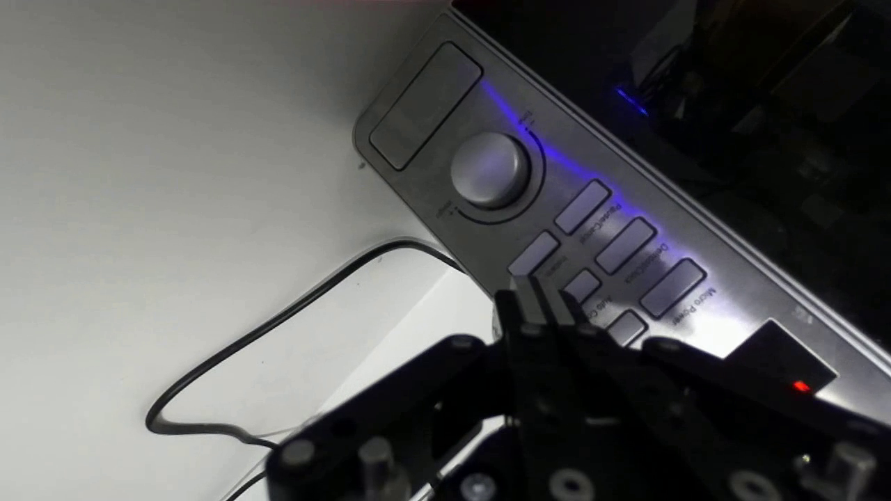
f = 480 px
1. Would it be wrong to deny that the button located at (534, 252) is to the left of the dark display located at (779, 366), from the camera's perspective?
Yes
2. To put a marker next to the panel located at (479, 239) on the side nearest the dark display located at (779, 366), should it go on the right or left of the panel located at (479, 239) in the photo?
Right
